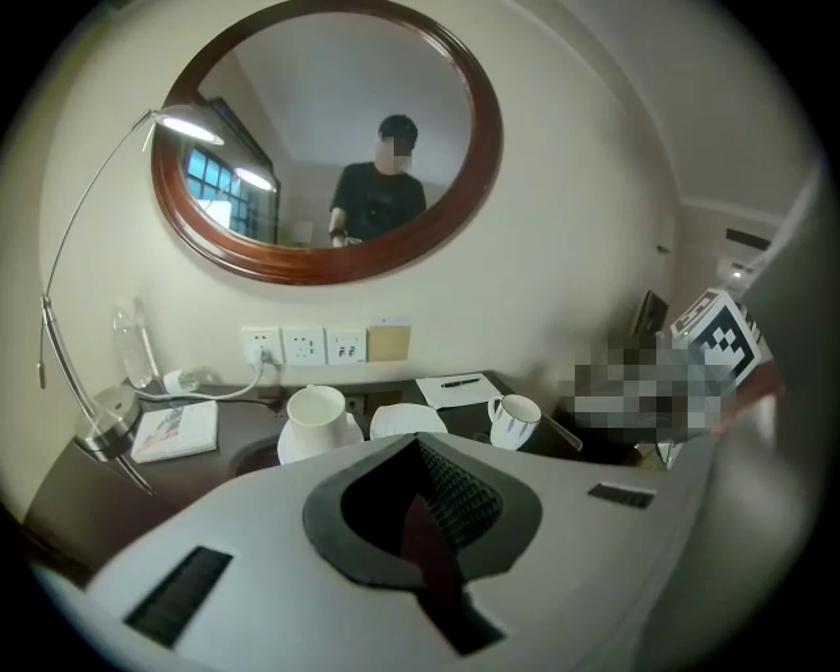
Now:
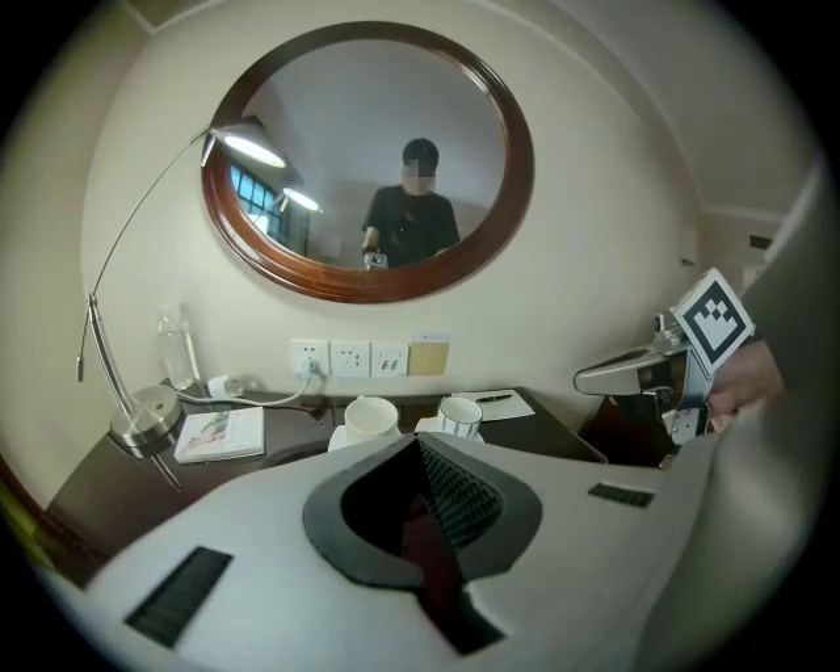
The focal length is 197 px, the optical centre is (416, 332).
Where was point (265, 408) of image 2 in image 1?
[219, 402]
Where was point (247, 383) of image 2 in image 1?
[203, 377]
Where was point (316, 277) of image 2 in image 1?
[262, 259]
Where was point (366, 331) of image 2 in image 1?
[320, 315]
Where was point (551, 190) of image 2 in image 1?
[521, 166]
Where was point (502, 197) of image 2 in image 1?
[465, 169]
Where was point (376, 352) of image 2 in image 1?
[331, 338]
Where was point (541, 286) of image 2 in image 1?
[508, 266]
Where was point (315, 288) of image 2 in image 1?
[263, 271]
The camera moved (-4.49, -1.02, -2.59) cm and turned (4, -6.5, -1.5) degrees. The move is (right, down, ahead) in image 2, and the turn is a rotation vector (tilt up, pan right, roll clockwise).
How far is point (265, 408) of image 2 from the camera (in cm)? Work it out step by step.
In image 1: (219, 402)
Lens distortion: too large to triangulate
Depth by eye ≈ 37.2 cm
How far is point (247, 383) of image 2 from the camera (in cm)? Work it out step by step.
In image 1: (203, 377)
Lens distortion: too large to triangulate
Depth by eye ≈ 41.7 cm
